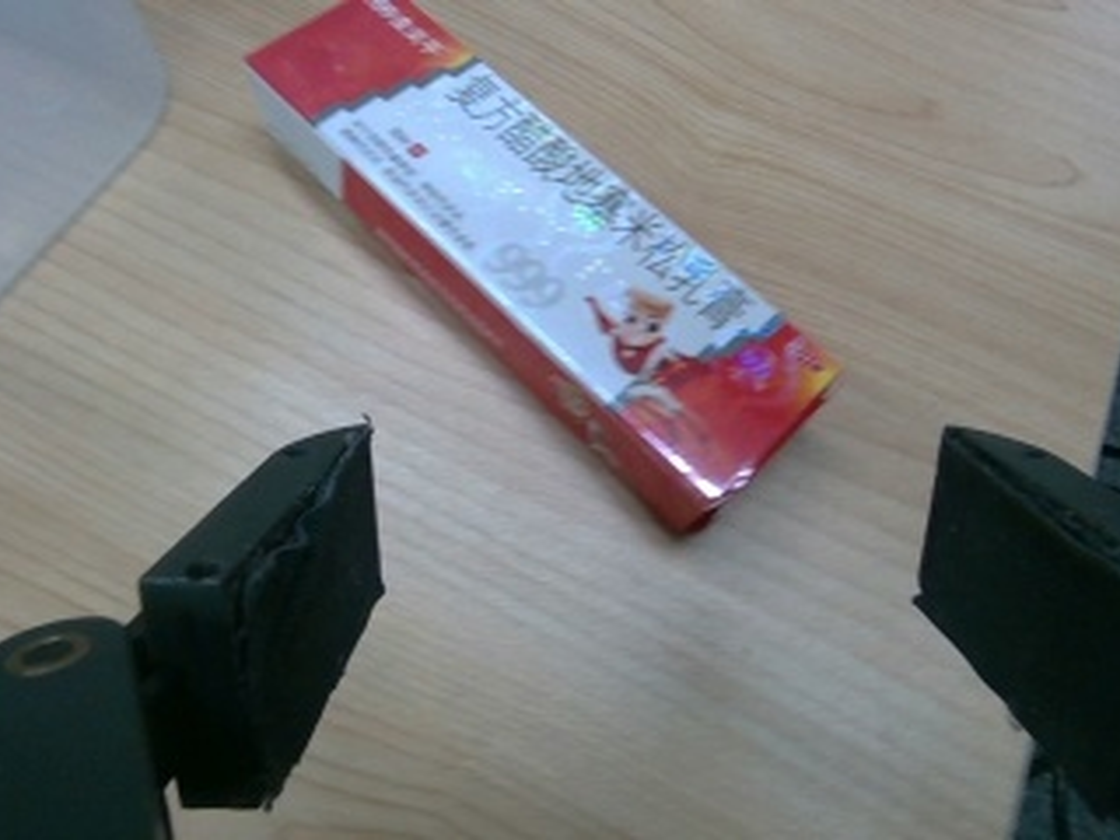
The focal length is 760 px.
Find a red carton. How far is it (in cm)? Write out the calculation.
Position in the image: (547, 264)
Opposite edges: (458, 310), (601, 166)
Apparent span = sqrt((601 - 458)**2 + (310 - 166)**2) = 203 px
Actual span ~ 4.3 cm
Distance = focal length * actual span / apparent span = 760 * 4.3 / 203 = 16.1 cm
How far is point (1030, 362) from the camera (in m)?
0.183
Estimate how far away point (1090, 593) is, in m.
0.069
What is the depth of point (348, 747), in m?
0.138
